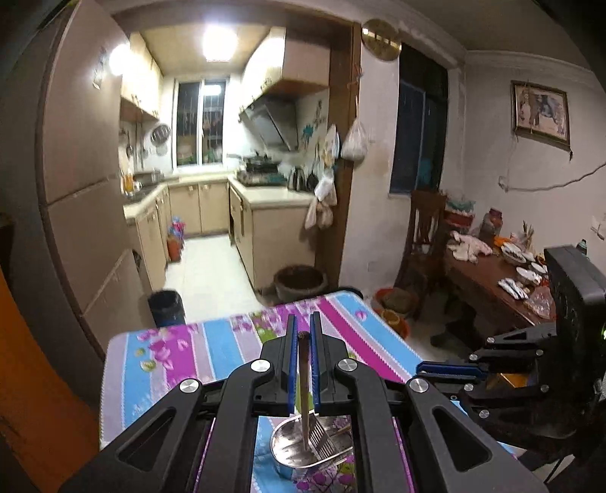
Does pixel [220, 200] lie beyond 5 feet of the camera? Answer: Yes.
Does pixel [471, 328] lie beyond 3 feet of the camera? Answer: Yes.
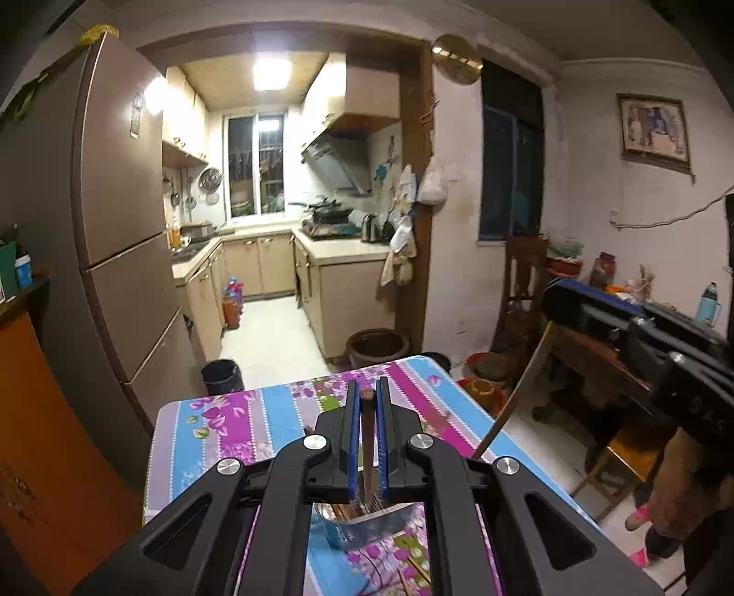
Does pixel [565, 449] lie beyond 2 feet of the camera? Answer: Yes.
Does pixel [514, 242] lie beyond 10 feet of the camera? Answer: No.
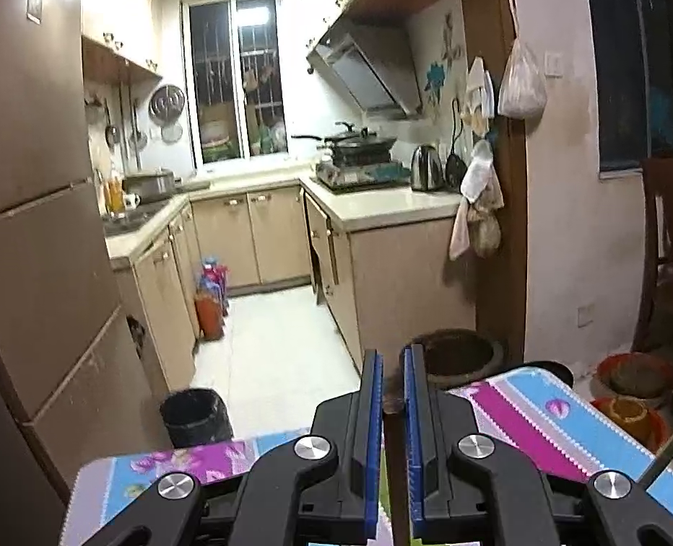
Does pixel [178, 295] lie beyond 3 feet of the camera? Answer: Yes.
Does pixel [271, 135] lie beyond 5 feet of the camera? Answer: Yes.
